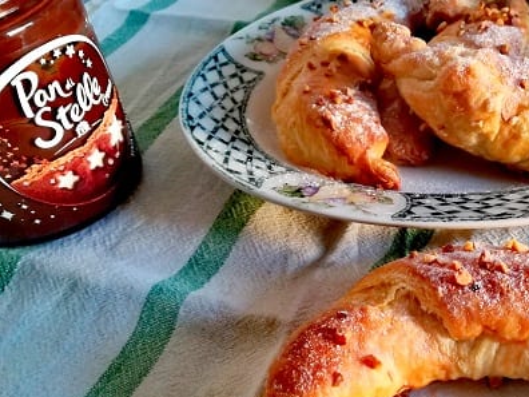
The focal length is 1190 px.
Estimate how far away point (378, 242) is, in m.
0.442
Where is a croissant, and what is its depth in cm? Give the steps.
Pixel: (334, 102)
Opposite edges: (325, 16), (345, 179)
Size in the image = √((345 − 325)² + (179 − 16)²) = 164 px
Physical size ≈ 6.5 cm
Depth = focal length × physical size / size in the image = 1190 × 6.5 / 164 = 47.2 cm
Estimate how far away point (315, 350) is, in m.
0.361
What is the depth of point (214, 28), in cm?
62.7
